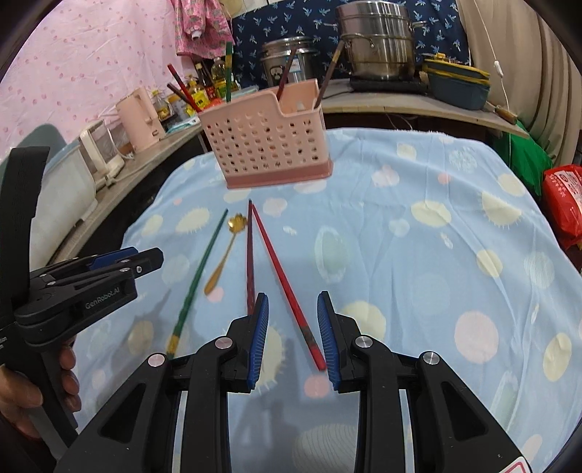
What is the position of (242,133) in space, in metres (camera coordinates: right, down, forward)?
(-0.073, -0.162, 0.296)

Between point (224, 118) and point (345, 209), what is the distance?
214 millimetres

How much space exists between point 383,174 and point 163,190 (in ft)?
1.547

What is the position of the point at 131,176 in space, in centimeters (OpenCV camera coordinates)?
(-41.5, -17.6, 45.5)

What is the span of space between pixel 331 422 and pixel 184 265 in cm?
24.2

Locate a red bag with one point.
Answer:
[563,196]

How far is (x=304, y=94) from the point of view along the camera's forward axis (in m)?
0.285

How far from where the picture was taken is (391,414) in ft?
0.138

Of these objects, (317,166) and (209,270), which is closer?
(209,270)

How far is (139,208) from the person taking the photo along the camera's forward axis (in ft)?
2.023

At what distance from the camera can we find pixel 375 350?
0.069 metres

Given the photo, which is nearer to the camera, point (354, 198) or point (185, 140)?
point (354, 198)

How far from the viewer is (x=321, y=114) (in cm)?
27.6

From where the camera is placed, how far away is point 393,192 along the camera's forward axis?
0.268 m

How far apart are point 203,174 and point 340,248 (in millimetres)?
350

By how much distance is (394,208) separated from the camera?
0.246 metres

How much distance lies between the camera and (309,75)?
73.0 cm

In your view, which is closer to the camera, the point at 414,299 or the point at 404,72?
the point at 414,299
